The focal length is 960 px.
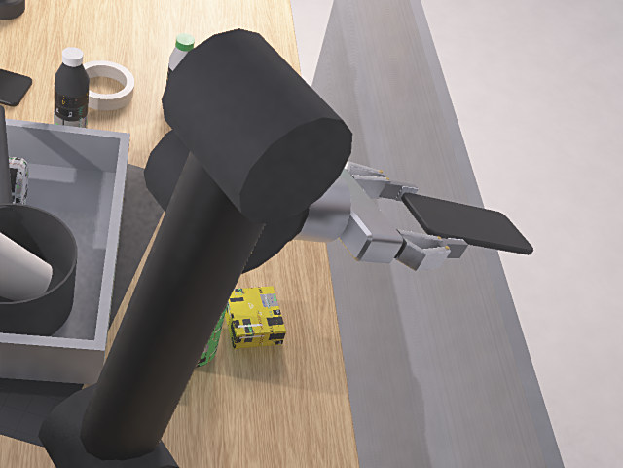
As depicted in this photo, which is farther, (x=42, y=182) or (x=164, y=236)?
(x=42, y=182)

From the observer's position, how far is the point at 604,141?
3170 millimetres

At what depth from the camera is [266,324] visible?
4.280 ft

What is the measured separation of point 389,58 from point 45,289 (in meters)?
0.74

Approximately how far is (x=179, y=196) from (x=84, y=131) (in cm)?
72.8

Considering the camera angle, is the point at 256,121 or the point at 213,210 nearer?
the point at 256,121

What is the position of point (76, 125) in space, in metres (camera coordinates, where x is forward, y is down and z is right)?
(1.491, -0.169, -0.365)

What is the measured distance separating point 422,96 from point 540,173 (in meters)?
1.63

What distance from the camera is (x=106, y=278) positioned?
1246 mm

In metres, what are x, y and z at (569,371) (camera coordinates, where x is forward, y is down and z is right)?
(2.461, 0.353, 0.662)

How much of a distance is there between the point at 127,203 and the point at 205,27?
489 millimetres

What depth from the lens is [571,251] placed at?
2775 millimetres

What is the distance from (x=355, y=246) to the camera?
0.91 m

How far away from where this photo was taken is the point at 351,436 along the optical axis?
1.25 m

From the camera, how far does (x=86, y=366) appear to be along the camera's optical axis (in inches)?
46.92

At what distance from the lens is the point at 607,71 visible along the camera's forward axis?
3467 mm

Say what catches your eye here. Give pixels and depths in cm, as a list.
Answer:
- box (254,318): 130.7 cm
- phone (466,223): 105.6 cm
